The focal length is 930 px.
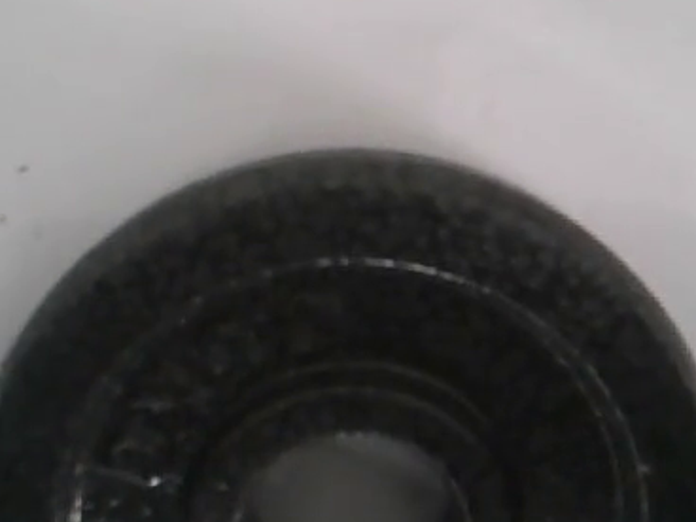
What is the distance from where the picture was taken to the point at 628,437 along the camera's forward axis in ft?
0.336

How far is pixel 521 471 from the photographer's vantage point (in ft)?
0.338

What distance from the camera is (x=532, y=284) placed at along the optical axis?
98 millimetres

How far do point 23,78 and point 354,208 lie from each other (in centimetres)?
3.8

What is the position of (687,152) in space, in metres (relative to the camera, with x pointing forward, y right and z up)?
(0.101, 0.037, 0.012)

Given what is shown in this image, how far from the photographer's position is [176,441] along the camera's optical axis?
0.101 m

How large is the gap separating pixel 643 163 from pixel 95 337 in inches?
2.44

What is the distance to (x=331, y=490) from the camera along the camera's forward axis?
114mm

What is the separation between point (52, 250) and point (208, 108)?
0.024 metres

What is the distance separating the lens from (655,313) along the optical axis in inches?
4.02

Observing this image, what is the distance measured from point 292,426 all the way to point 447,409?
0.055 ft

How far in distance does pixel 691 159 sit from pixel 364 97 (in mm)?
36

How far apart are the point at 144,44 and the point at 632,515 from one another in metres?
0.074

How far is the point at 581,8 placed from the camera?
0.318ft

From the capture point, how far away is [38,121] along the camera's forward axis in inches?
3.97

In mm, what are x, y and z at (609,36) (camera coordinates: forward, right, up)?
(98, 28, 24)

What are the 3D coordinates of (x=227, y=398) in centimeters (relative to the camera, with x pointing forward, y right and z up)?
(10.0, -1.3, -1.5)

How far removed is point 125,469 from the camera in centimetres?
10.2
